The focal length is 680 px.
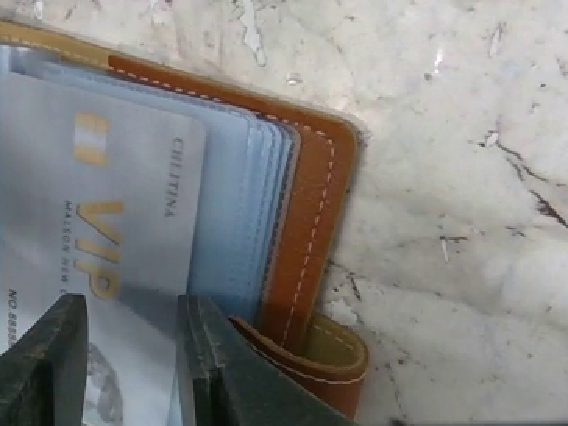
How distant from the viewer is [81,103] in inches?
5.67

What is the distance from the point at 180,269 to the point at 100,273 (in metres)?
0.022

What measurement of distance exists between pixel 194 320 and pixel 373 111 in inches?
2.00

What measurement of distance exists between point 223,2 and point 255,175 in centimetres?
3.5

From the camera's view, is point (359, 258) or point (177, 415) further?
point (177, 415)

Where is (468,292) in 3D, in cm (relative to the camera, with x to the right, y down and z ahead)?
(3.3, 1.5, 13.2)

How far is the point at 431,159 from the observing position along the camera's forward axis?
0.128 m

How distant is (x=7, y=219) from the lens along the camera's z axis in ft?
0.526

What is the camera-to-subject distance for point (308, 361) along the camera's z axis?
5.70 inches

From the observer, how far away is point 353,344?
0.467ft

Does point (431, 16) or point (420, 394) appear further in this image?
point (420, 394)

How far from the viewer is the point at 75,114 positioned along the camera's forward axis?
0.477 ft

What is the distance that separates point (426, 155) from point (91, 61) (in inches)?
2.98

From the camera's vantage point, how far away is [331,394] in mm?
136

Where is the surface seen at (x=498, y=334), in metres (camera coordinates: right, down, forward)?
(0.038, 0.022, 0.132)

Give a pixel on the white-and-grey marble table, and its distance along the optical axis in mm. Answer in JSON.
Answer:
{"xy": [515, 80], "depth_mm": 118}

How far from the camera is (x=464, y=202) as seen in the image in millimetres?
127

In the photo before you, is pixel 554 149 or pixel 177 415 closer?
pixel 554 149
